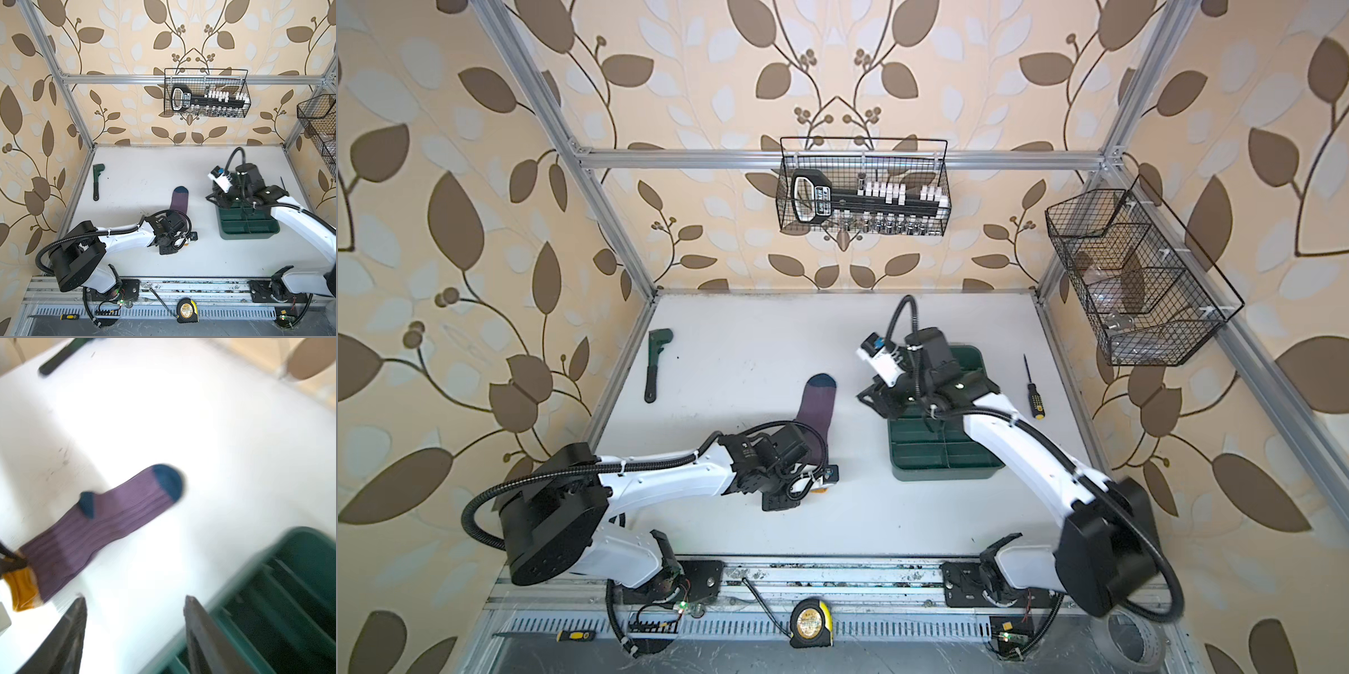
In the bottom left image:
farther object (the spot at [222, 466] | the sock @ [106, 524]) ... The spot at [222, 466]
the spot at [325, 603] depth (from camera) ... 26.8 centimetres
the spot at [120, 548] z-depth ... 28.3 centimetres
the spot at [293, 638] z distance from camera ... 26.3 centimetres
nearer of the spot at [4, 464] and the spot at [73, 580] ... The spot at [73, 580]
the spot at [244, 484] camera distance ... 33.8 centimetres
